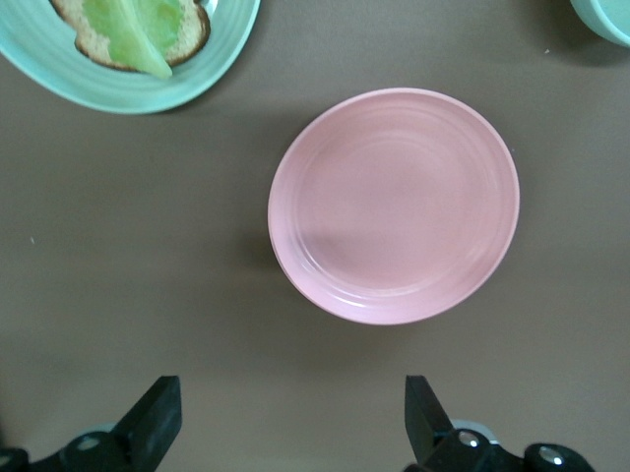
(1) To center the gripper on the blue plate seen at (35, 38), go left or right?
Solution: Left
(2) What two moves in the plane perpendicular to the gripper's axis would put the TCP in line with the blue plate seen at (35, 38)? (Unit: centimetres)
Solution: Left by 18.6 centimetres / up by 19.3 centimetres
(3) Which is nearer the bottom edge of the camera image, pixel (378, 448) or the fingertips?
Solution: Pixel (378, 448)
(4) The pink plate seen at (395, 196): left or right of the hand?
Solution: Right
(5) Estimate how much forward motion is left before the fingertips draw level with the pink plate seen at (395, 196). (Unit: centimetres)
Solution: 16.1 centimetres
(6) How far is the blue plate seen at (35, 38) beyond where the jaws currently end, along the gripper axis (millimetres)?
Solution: 116 millimetres
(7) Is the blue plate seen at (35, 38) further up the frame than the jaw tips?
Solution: Yes
